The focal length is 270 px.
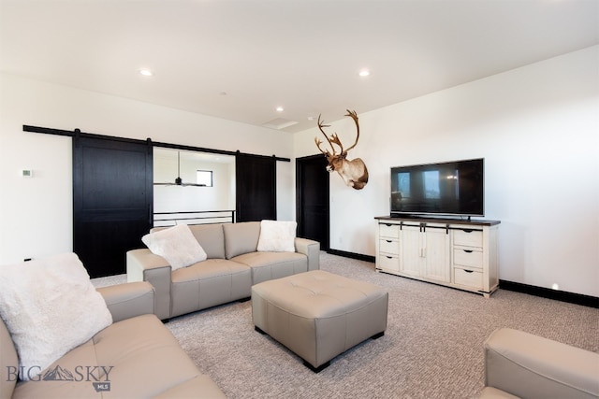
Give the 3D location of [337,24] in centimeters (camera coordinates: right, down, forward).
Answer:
(34, -157, 239)

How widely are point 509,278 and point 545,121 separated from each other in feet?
6.30

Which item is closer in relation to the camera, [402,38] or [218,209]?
[402,38]

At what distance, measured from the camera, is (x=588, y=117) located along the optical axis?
2.79 meters

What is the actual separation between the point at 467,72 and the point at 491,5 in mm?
1306

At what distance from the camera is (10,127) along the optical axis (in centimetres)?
334

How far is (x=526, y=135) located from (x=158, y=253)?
4363 millimetres

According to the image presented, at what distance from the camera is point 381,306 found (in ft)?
7.00

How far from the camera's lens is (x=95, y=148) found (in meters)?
3.87

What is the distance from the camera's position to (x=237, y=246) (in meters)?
3.47

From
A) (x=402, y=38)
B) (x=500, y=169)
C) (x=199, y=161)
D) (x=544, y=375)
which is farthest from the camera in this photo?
(x=199, y=161)

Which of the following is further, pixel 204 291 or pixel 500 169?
pixel 500 169

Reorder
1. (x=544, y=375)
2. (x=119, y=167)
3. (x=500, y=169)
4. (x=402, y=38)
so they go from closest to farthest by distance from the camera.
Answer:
(x=544, y=375) → (x=402, y=38) → (x=500, y=169) → (x=119, y=167)

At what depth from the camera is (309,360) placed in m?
1.77

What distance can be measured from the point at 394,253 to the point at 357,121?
7.07 feet

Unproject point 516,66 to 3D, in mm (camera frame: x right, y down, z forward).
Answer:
(2600, -1595, 3191)

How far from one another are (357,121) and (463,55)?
1658mm

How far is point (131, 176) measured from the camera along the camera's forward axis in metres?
4.14

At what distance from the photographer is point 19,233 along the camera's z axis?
337 cm

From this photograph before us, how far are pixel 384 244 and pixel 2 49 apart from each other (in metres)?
5.09

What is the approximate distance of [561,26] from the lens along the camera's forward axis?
2.43 metres

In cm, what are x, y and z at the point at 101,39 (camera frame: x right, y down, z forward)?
(-193, -156, 259)

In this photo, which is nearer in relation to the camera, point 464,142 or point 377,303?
point 377,303
